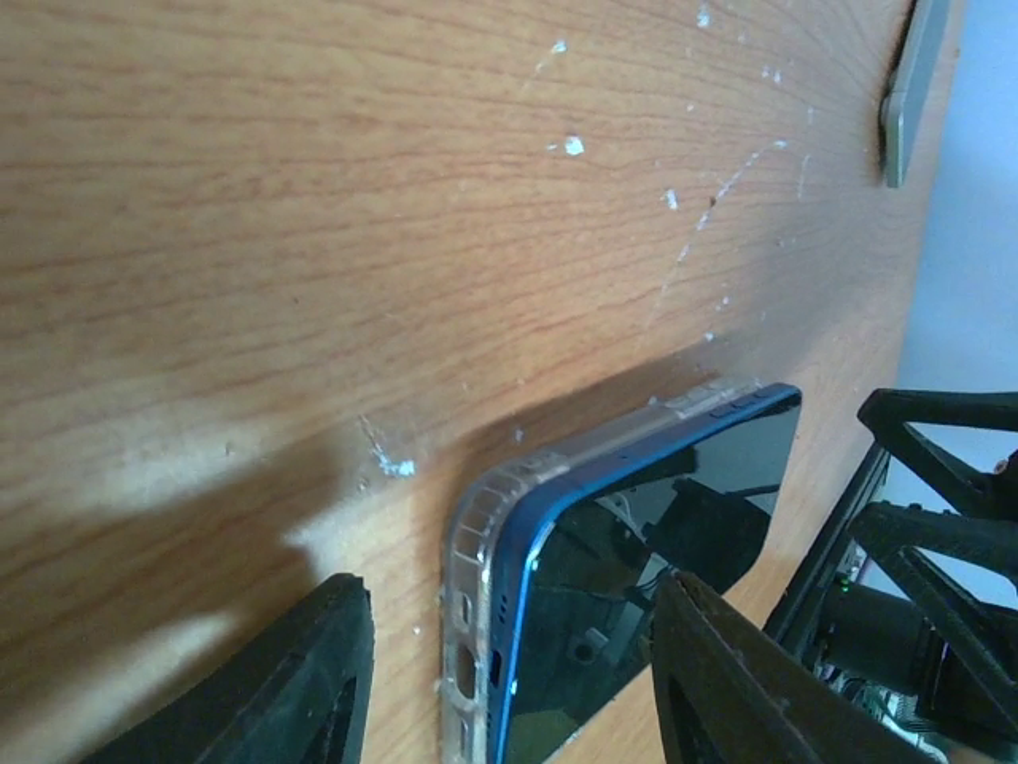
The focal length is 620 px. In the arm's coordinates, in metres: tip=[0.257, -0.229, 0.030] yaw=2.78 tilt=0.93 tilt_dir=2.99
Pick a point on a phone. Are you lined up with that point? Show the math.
Phone: at (563, 540)
Going straight down, the gripper lands at: (403, 560)
Error right in the image ≈ 0.024 m
Error up in the image ≈ -0.001 m
Image right, in the arm's axes = (cos(yaw), sin(yaw)) = (cos(2.78), sin(2.78)) = (-0.935, 0.354)
Image up, in the arm's axes = (-sin(yaw), cos(yaw)) = (-0.354, -0.935)
Move = error right * image right + error up * image up = 0.024 * (-0.935, 0.354) + (-0.001) * (-0.354, -0.935) = (-0.022, 0.009) m
Goal = tip + move = (0.257, -0.229) + (-0.022, 0.009) = (0.235, -0.220) m
Distance to move = sqrt((-0.022)^2 + 0.009^2) = 0.024 m
Lined up (within 0.02 m)? 0.024 >= 0.02, so no
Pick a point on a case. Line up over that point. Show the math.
Case: at (489, 500)
Going straight down, the gripper lands at: (403, 560)
Error right in the image ≈ 0.016 m
Error up in the image ≈ 0.007 m
Image right, in the arm's axes = (cos(yaw), sin(yaw)) = (cos(2.78), sin(2.78)) = (-0.935, 0.354)
Image up, in the arm's axes = (-sin(yaw), cos(yaw)) = (-0.354, -0.935)
Move = error right * image right + error up * image up = 0.016 * (-0.935, 0.354) + 0.007 * (-0.354, -0.935) = (-0.017, -0.001) m
Goal = tip + move = (0.257, -0.229) + (-0.017, -0.001) = (0.240, -0.230) m
Distance to move = sqrt((-0.017)^2 + (-0.001)^2) = 0.017 m
Lined up before the move (within 0.02 m)? 0.017 < 0.02, so yes
